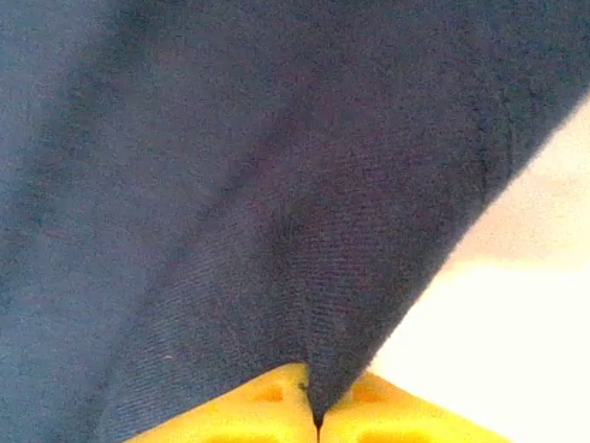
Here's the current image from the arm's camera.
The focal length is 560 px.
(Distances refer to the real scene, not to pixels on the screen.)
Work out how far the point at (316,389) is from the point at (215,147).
Measured in 3D, the distance from the point at (316,389) to the point at (215,147) is 7 centimeters.
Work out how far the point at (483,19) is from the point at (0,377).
Measured in 3D, the distance from the point at (483,19) to the point at (0,377) is 16 centimeters.
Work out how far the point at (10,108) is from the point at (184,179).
Measured in 3D, the distance from the point at (10,108) to the point at (184,179) is 5 centimeters.
